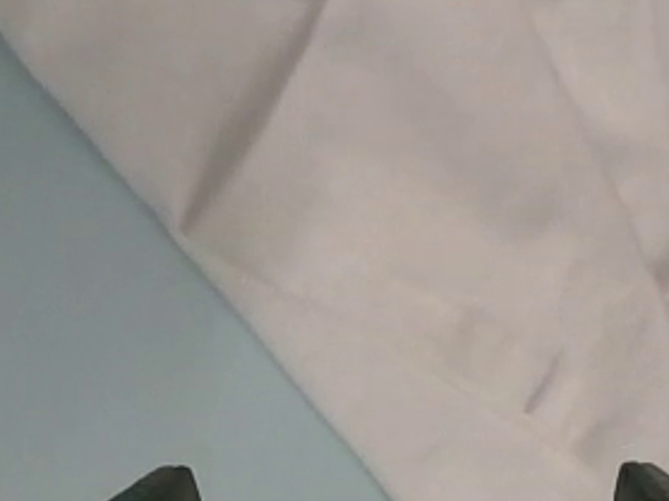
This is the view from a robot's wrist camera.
<question>Checking: how far is the spot at x=346, y=461 from my camera right now?
(A) 1070 millimeters
(B) 534 millimeters
(C) 267 millimeters</question>
<answer>C</answer>
<question>Measure the straight-line distance from the spot at x=392, y=92 to the spot at x=627, y=104.
(A) 88 millimeters
(B) 190 millimeters</question>
<answer>A</answer>
<question>How do the spot at x=600, y=449 and the spot at x=392, y=92 compare, which is closer to the camera?
(A) the spot at x=392, y=92
(B) the spot at x=600, y=449</question>
<answer>A</answer>
<question>what depth is the spot at x=161, y=315 at
(A) 403 millimeters
(B) 240 millimeters
(C) 143 millimeters
(D) 85 millimeters</question>
<answer>B</answer>
